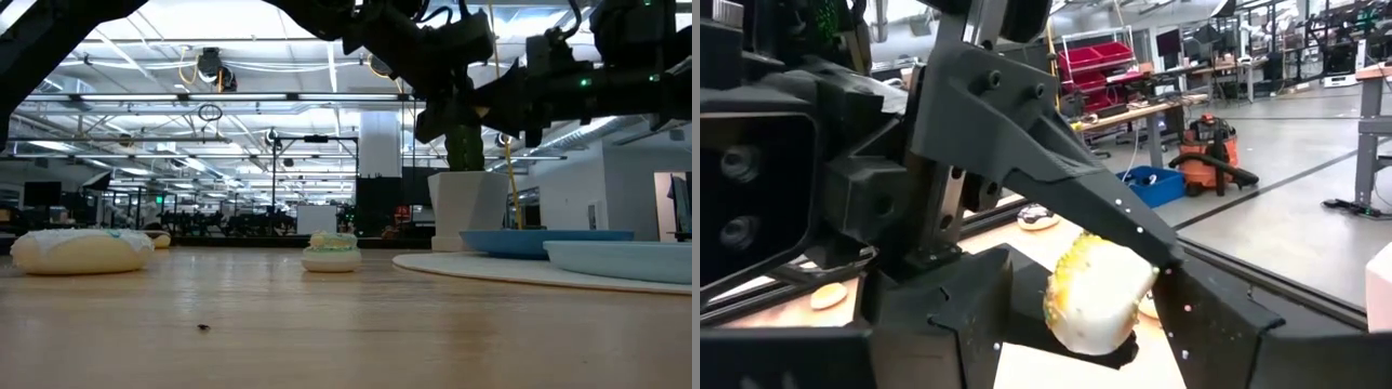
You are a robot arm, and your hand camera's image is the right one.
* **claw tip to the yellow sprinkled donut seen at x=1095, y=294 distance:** 0.022 metres
